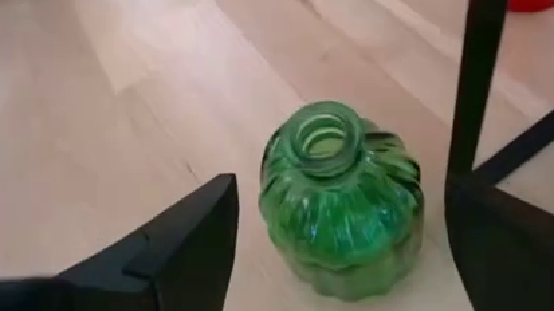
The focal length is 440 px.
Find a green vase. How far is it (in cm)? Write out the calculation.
Location: (341, 197)
Opposite edges: (261, 196), (423, 205)
Span in the image = √((423 − 261)² + (205 − 196)²) = 162 px
Actual span ≈ 5.9 cm
Depth = focal length × actual span ÷ span in the image = 440 × 5.9 ÷ 162 = 16.0 cm
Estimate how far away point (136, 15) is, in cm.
34.1
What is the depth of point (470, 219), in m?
0.087
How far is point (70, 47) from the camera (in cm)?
33.6
